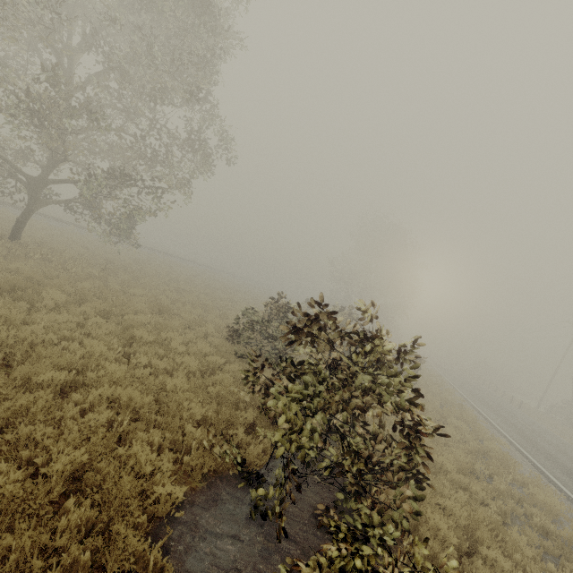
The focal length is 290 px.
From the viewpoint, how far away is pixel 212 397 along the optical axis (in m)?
7.12

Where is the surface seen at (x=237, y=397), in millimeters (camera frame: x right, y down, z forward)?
(-1317, 2985, 7734)

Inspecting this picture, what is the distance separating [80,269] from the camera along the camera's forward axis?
13.9 metres

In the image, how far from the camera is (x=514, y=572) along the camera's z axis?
17.4 feet

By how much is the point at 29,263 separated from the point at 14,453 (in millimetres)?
11064

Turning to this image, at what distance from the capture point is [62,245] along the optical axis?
1734cm

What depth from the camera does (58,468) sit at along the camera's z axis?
374cm

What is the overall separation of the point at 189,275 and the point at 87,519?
2830cm

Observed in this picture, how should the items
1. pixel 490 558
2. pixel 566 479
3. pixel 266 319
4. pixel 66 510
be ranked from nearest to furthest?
pixel 66 510 → pixel 490 558 → pixel 266 319 → pixel 566 479

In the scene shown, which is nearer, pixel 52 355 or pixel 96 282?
pixel 52 355

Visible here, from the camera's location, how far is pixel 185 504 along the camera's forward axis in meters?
4.44

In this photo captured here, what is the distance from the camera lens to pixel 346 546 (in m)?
2.27

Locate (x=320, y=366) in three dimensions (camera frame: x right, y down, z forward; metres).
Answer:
(0.48, 1.14, 4.06)

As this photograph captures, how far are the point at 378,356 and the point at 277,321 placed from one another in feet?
23.7

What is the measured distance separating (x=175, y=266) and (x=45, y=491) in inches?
1214

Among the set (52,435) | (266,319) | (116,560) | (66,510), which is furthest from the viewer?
(266,319)

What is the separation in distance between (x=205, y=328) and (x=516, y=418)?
2497 cm

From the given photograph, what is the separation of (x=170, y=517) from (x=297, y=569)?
266cm

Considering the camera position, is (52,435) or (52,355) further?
(52,355)

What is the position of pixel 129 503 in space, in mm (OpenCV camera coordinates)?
(-1954, 2700, 3562)

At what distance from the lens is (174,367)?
8109mm

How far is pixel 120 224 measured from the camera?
16984mm
